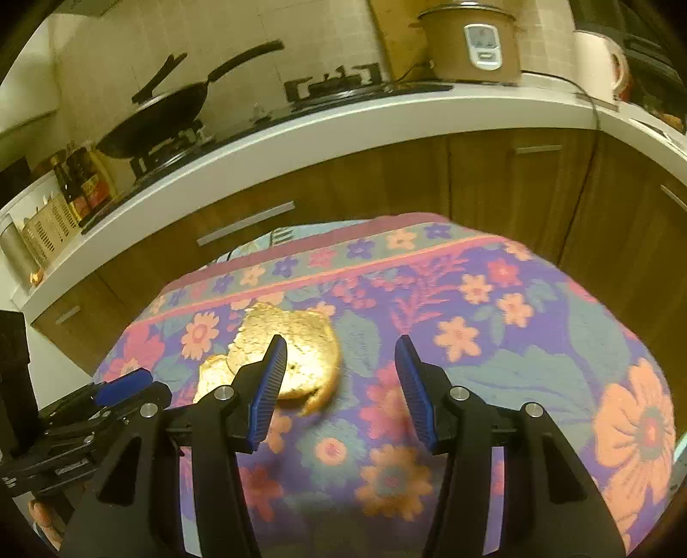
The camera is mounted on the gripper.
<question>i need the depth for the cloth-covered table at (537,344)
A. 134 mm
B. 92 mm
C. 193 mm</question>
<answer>A</answer>
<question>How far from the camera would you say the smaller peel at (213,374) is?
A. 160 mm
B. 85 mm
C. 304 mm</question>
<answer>A</answer>
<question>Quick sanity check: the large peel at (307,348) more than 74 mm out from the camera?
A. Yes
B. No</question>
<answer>A</answer>
